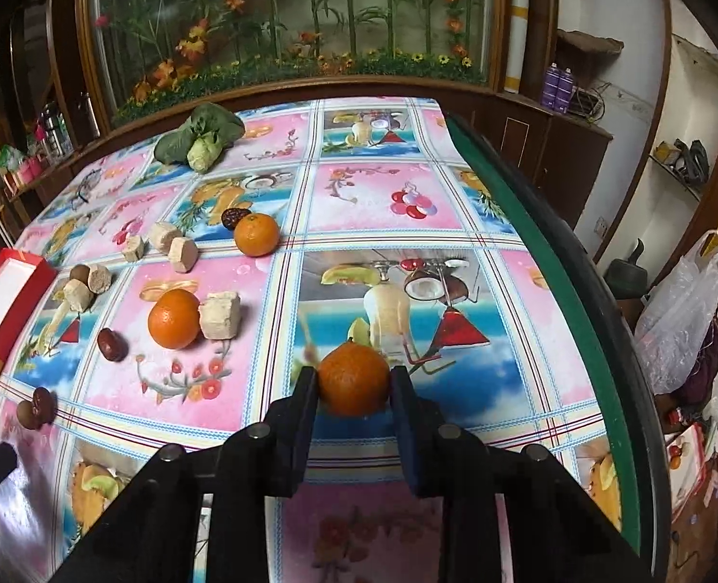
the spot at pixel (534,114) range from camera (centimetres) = 86
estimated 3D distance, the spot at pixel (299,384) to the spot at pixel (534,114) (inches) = 50
